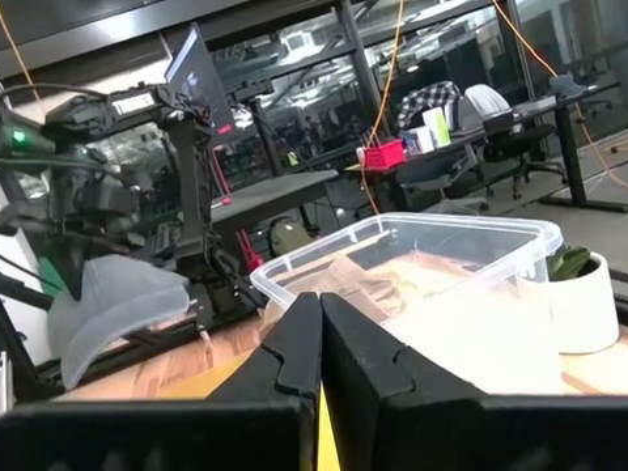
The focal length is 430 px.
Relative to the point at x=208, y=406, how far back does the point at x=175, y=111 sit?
approximately 69 centimetres

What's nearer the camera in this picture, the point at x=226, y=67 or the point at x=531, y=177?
the point at x=226, y=67

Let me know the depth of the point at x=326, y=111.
approximately 349 centimetres

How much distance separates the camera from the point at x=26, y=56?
approximately 263 centimetres

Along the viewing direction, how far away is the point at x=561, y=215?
approximately 318 centimetres

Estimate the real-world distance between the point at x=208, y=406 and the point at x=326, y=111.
approximately 360 centimetres

